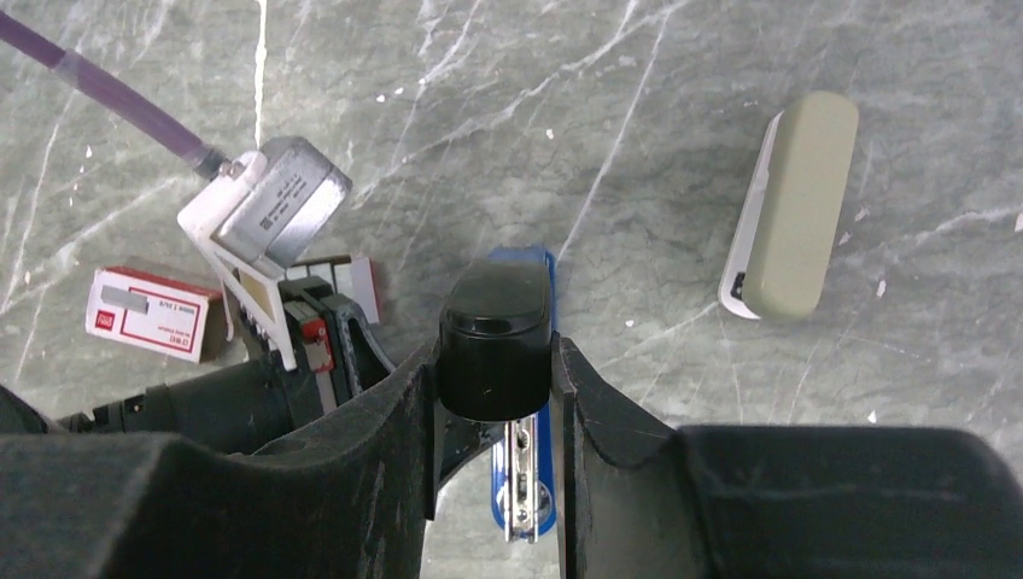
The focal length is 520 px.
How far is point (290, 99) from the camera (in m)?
0.286
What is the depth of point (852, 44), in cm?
26.3
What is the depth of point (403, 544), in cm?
9.7
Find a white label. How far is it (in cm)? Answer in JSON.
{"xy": [150, 316], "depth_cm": 28.1}
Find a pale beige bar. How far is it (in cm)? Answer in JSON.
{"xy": [790, 205], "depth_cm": 22.3}
